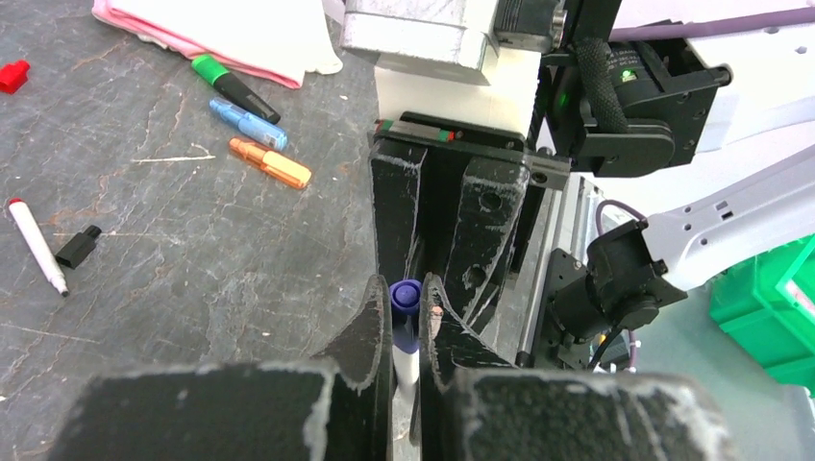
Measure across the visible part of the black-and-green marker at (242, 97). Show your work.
True size ≈ 10.8 cm
Edges: (197, 58), (273, 124)
Size in the image = √((273 − 197)² + (124 − 58)²) = 101 px
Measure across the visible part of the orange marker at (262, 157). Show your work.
True size ≈ 8.6 cm
Edges: (230, 141), (308, 182)
Size in the image = √((308 − 230)² + (182 − 141)²) = 88 px
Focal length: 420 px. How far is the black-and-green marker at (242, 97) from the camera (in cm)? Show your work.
Distance from the camera = focal length × true size ÷ size in the image = 420 × 10.8 ÷ 101 = 44.9 cm
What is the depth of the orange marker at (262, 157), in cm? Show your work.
Distance from the camera = focal length × true size ÷ size in the image = 420 × 8.6 ÷ 88 = 41.0 cm
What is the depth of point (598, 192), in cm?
71.1
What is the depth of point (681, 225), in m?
0.361
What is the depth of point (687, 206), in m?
0.368
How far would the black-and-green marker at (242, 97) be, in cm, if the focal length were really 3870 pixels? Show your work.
Distance from the camera = focal length × true size ÷ size in the image = 3870 × 10.8 ÷ 101 = 413.8 cm
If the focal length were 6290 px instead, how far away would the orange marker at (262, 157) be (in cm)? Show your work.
Distance from the camera = focal length × true size ÷ size in the image = 6290 × 8.6 ÷ 88 = 614.7 cm
